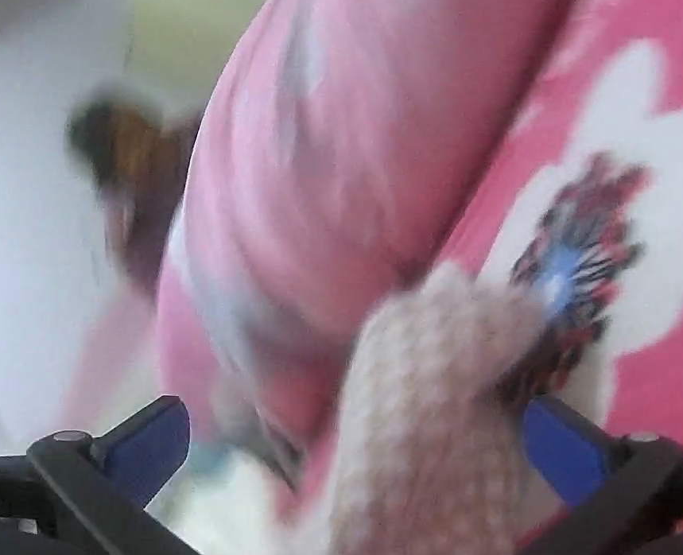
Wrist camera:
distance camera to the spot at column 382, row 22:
0.41 m
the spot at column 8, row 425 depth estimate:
1.36 m
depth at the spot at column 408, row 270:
0.54 m
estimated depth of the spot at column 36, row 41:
2.24 m
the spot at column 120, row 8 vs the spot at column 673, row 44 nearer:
The spot at column 673, row 44
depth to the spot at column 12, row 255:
1.66 m
